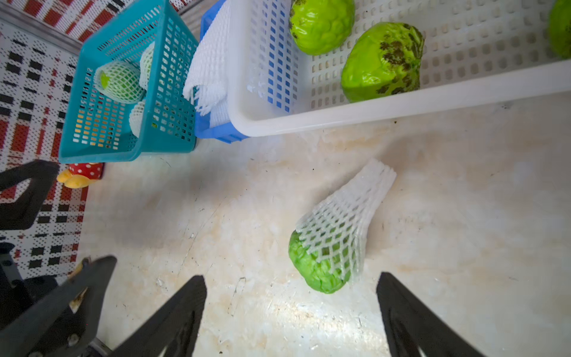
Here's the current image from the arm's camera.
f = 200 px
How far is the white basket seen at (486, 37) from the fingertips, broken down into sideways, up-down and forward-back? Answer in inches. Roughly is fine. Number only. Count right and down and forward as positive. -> +7, -4, +6
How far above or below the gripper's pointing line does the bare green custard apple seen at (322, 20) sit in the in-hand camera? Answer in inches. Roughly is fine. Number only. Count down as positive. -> -5
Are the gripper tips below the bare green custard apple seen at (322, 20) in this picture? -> yes
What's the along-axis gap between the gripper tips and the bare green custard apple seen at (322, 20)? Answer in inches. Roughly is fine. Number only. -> 8
